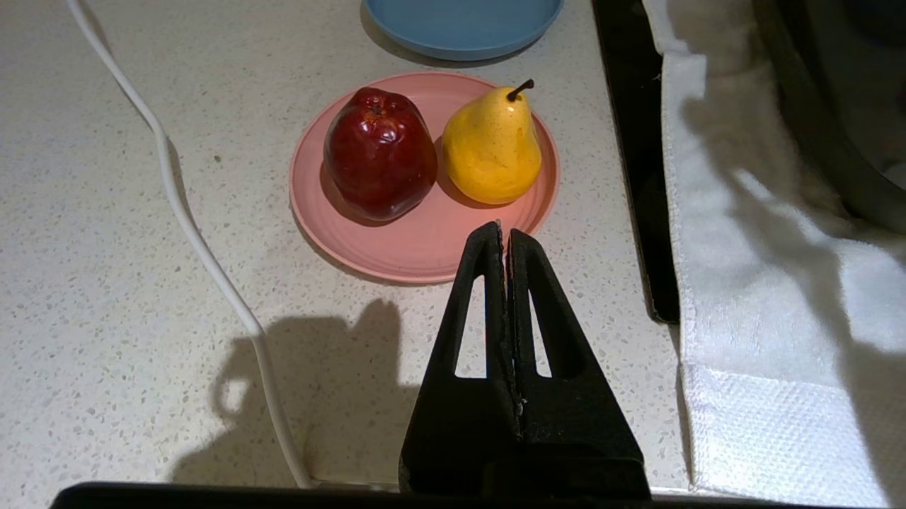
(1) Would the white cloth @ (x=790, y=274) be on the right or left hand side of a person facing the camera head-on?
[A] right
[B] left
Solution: B
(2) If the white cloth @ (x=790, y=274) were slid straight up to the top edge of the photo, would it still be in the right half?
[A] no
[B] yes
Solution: B
